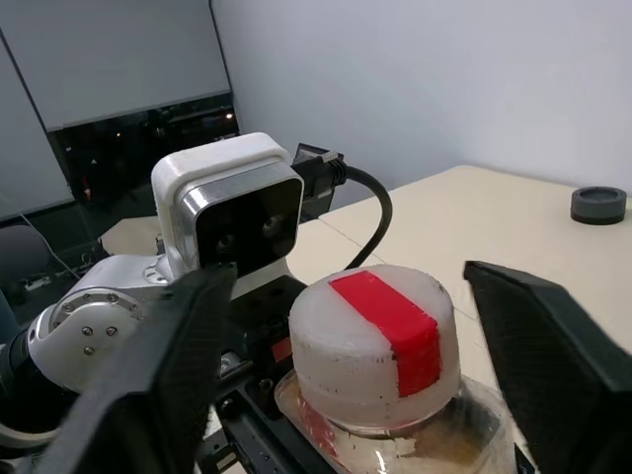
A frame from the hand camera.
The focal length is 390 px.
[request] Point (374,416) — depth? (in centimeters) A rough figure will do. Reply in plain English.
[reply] The distance from the camera to point (374,416) is 8 cm.
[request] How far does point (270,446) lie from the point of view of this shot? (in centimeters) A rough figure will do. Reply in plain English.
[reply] The estimated depth of point (270,446) from the camera is 12 cm.
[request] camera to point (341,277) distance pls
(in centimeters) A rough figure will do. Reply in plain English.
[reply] From where the picture was taken, point (341,277) is about 11 cm away.
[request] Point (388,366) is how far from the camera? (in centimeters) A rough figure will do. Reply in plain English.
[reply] The distance between the lens and point (388,366) is 8 cm.
